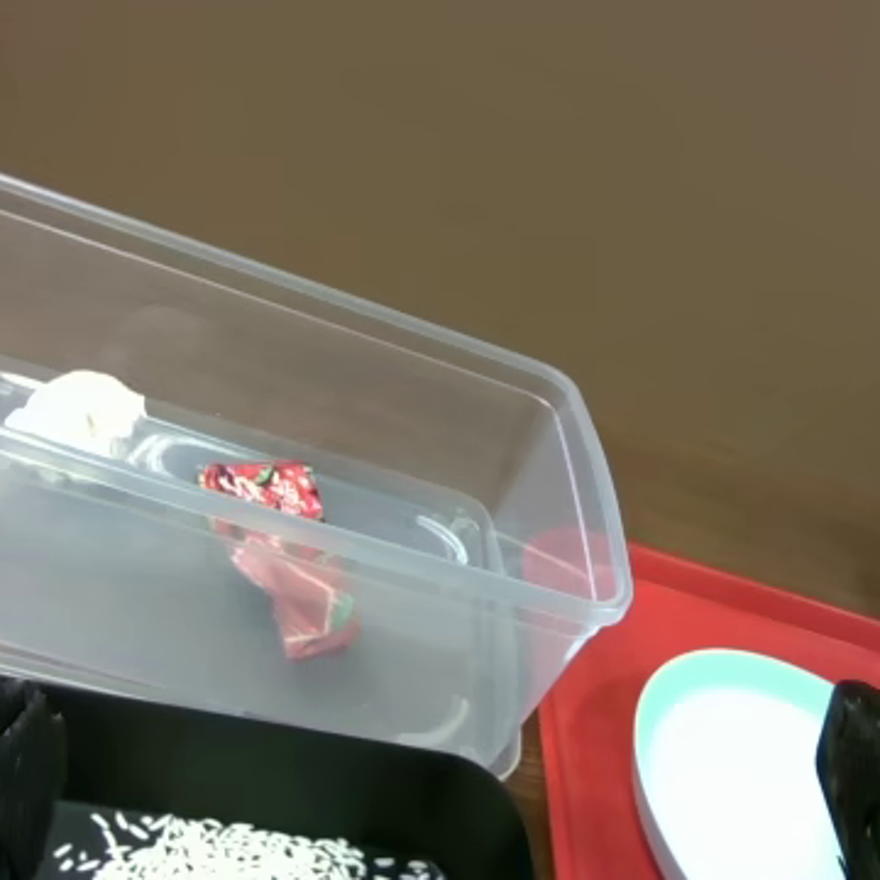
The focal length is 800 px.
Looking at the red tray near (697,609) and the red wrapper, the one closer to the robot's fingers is the red wrapper.
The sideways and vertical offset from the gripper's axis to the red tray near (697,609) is 14.4 cm to the right and 20.9 cm down.
